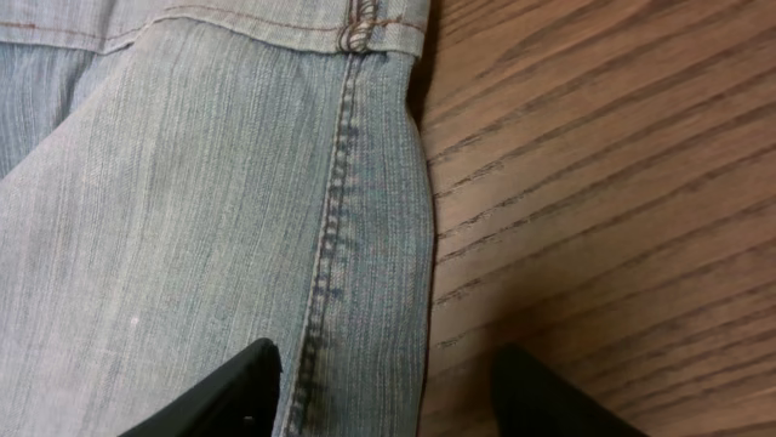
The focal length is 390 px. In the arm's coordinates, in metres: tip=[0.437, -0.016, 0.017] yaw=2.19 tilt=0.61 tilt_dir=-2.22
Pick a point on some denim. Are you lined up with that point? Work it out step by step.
Denim: pixel (216, 220)
Spot straight below the gripper: (398, 347)
Error right in the image ≈ -0.059 m
Error up in the image ≈ 0.037 m
Image right, in the arm's axes = (cos(yaw), sin(yaw)) = (cos(2.19), sin(2.19)) = (-0.580, 0.814)
Image up, in the arm's axes = (-sin(yaw), cos(yaw)) = (-0.814, -0.580)
Move = error right × image right + error up × image up = -0.059 × (-0.580, 0.814) + 0.037 × (-0.814, -0.580) = (0.004, -0.069) m
New position = tip + move = (0.437, -0.016) + (0.004, -0.069) = (0.441, -0.085) m
Length of the move = √(0.004² + (-0.069)²) = 0.069 m
Lined up (within 0.02 m)? 0.069 ≥ 0.02, so no
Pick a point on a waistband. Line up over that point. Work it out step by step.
Waistband: pixel (324, 26)
Spot straight below the gripper: (398, 347)
Error right in the image ≈ -0.026 m
Error up in the image ≈ 0.106 m
Image right, in the arm's axes = (cos(yaw), sin(yaw)) = (cos(2.19), sin(2.19)) = (-0.580, 0.814)
Image up, in the arm's axes = (-sin(yaw), cos(yaw)) = (-0.814, -0.580)
Move = error right × image right + error up × image up = -0.026 × (-0.580, 0.814) + 0.106 × (-0.814, -0.580) = (-0.071, -0.083) m
New position = tip + move = (0.437, -0.016) + (-0.071, -0.083) = (0.366, -0.099) m
Length of the move = √((-0.071)² + (-0.083)²) = 0.109 m
Lined up before moving (within 0.02 m)? 0.109 ≥ 0.02, so no
